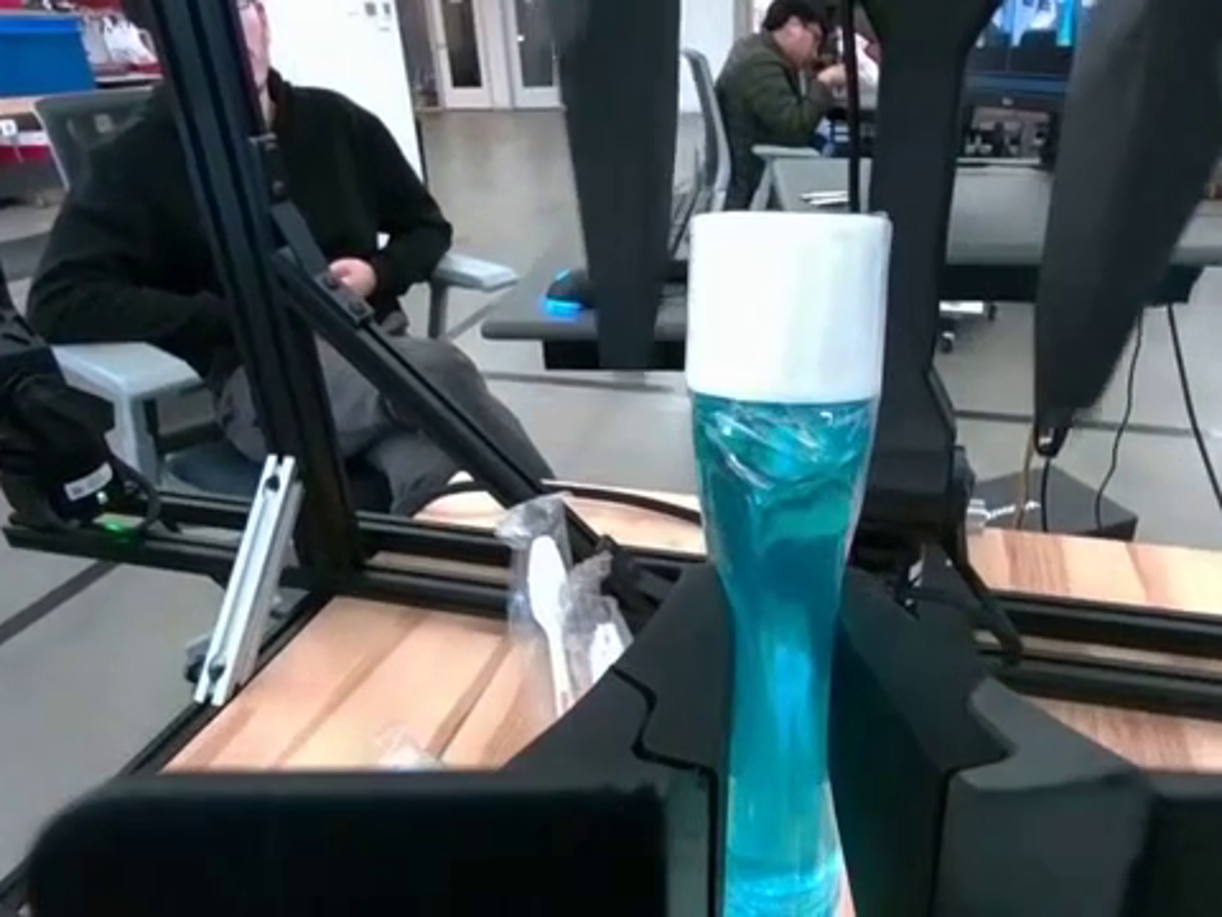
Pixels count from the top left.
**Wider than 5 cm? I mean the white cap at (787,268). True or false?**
false

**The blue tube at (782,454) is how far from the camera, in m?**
Close to 0.088 m.

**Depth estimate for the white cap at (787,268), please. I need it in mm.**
84 mm or so.

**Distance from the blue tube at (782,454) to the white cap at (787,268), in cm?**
Somewhere around 1.9 cm.

